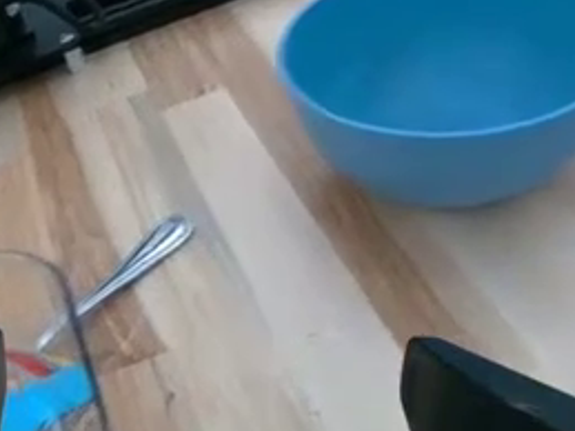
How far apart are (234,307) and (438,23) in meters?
0.190

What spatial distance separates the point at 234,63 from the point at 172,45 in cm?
5.9

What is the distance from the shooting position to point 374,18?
0.402m

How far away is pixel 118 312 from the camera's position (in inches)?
13.48

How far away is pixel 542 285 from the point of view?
328mm

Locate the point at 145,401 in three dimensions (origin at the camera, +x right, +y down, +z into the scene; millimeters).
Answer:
(-61, 80, 305)

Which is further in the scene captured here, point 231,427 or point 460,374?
point 231,427

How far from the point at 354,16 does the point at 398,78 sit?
0.042 metres

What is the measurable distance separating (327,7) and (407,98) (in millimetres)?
66

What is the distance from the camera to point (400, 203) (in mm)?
373

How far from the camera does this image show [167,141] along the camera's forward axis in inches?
17.16

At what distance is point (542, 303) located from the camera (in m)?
0.321

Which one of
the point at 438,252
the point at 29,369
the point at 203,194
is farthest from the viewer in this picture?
the point at 203,194

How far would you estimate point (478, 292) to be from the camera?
0.330m

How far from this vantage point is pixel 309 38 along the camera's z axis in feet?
1.242

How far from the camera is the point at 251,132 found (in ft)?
1.416

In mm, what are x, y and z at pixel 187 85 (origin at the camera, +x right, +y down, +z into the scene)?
(-67, -86, 477)

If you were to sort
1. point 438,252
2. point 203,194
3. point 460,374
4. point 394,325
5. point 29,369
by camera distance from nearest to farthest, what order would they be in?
point 460,374
point 29,369
point 394,325
point 438,252
point 203,194

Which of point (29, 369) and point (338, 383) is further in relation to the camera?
point (338, 383)

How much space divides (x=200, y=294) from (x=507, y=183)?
0.142m

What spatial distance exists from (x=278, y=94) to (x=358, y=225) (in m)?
0.126

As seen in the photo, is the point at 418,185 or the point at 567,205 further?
the point at 567,205

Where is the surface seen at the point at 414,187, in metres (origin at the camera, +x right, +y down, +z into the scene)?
(0.052, -0.012, 0.329)
